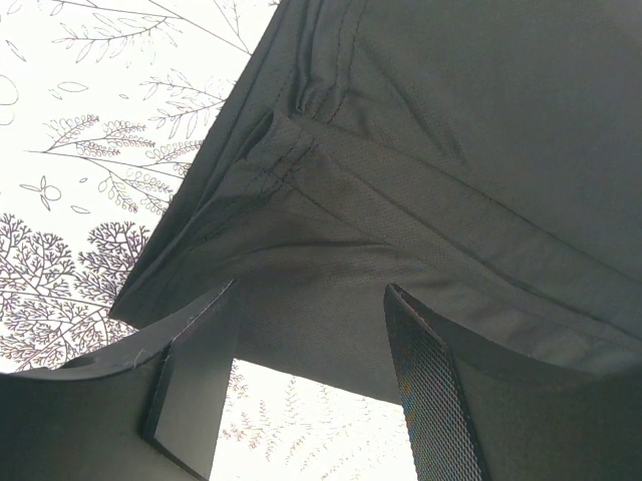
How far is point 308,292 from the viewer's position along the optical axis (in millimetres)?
188

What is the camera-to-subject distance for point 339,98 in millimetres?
158

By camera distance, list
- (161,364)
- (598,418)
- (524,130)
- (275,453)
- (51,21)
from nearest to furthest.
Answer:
(598,418) → (161,364) → (51,21) → (524,130) → (275,453)

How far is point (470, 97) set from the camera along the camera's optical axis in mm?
173

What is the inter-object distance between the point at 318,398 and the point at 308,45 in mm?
174

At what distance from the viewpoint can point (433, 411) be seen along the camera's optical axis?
8.7 centimetres

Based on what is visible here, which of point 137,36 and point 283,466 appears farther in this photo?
point 283,466

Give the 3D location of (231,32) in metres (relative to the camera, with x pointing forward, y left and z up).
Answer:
(0.140, 0.029, 0.076)

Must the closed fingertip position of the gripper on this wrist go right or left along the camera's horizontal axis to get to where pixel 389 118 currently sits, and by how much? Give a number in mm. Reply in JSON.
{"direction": "right", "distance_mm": 34}

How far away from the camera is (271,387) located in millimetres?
205

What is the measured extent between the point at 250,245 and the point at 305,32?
0.285 feet

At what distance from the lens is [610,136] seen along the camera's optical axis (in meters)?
0.200

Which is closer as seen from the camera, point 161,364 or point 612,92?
point 161,364

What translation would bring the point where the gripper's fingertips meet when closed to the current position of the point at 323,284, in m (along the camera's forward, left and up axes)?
(0.039, -0.006, -0.001)

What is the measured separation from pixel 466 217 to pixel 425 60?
3.06 inches

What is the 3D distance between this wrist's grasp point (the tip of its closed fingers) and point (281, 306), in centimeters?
4.2

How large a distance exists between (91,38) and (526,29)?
0.172 meters

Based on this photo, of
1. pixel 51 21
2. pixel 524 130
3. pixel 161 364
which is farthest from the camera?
pixel 524 130

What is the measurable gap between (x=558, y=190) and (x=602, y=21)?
0.255ft

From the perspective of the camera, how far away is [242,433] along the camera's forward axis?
0.695 feet

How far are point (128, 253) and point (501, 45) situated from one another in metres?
0.180

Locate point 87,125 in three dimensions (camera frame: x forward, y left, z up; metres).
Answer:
(0.140, 0.081, 0.043)

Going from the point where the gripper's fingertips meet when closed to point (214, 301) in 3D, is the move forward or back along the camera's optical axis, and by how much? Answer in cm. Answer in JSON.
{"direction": "back", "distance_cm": 3.0}

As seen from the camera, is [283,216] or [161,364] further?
[283,216]

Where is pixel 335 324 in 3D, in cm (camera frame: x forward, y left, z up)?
(19.9, -1.1, -4.0)

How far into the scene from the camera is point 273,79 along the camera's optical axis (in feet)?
0.490

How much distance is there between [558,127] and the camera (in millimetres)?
190
